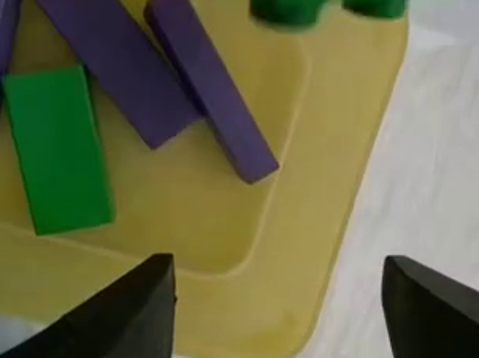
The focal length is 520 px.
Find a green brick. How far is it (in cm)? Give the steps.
Location: (57, 146)
Edges: (42, 70), (75, 230)
Apparent size = sqrt((75 - 42)^2 + (230 - 70)^2) = 163 px
Real size: about 5.9 cm
Depth = focal length * real size / apparent size = 520 * 5.9 / 163 = 18.8 cm
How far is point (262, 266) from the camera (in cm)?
23.2
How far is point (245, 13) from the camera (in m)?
0.214
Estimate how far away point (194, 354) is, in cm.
16.2
